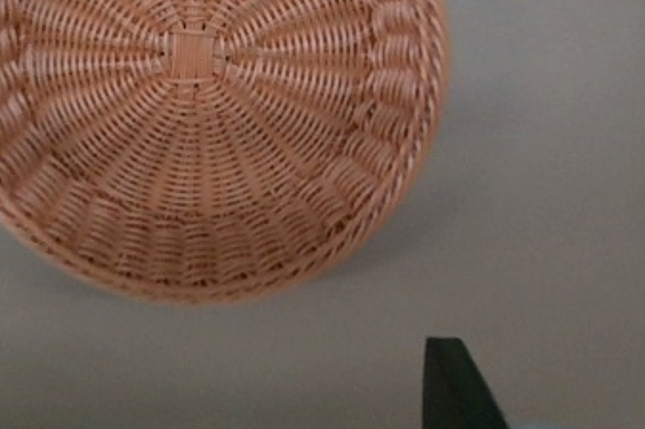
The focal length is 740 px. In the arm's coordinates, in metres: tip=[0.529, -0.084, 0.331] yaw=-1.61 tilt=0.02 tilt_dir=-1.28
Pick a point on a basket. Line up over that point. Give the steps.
Basket: at (192, 54)
Where the gripper would land: (236, 116)
Gap right in the picture ≈ -0.027 m
Gap up in the picture ≈ 0.039 m
Picture right, in the arm's axes = (cos(yaw), sin(yaw)) = (cos(-1.61), sin(-1.61)) = (-0.039, -0.999)
Picture up, in the arm's axes = (-sin(yaw), cos(yaw)) = (0.999, -0.039)
Move = gap right · picture right + gap up · picture up = -0.027 · (-0.039, -0.999) + 0.039 · (0.999, -0.039) = (0.040, 0.025) m
Goal = tip + move = (0.529, -0.084) + (0.040, 0.025) = (0.569, -0.059) m
Distance to move = √(0.040² + 0.025²) = 0.047 m
Lined up before moving (within 0.02 m)? 0.047 ≥ 0.02, so no
